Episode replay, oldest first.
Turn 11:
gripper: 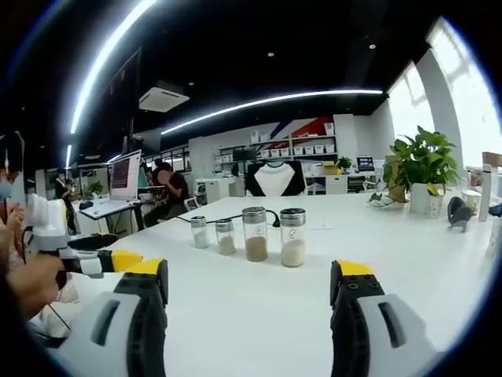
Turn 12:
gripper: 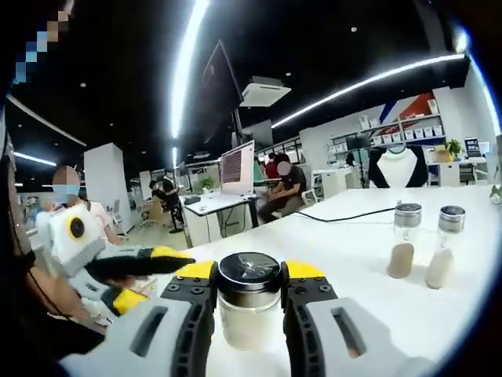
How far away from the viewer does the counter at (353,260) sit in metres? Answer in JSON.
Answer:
{"answer_m": 0.27}
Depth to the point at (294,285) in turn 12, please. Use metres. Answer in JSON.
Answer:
{"answer_m": 0.07}
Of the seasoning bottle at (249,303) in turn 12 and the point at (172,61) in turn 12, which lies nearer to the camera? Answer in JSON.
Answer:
{"answer": "seasoning bottle at (249,303) in turn 12"}
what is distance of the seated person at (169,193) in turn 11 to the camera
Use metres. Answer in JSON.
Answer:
{"answer_m": 1.99}
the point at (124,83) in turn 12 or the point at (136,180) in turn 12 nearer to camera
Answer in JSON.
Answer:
{"answer": "point at (124,83) in turn 12"}
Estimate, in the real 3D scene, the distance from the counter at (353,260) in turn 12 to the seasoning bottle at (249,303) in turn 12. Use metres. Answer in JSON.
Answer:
{"answer_m": 0.30}
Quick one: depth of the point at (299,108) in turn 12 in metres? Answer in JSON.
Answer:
{"answer_m": 3.95}
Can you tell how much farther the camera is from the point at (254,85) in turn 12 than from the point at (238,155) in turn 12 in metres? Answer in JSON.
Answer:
{"answer_m": 1.65}
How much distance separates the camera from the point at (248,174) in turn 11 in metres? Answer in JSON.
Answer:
{"answer_m": 1.33}
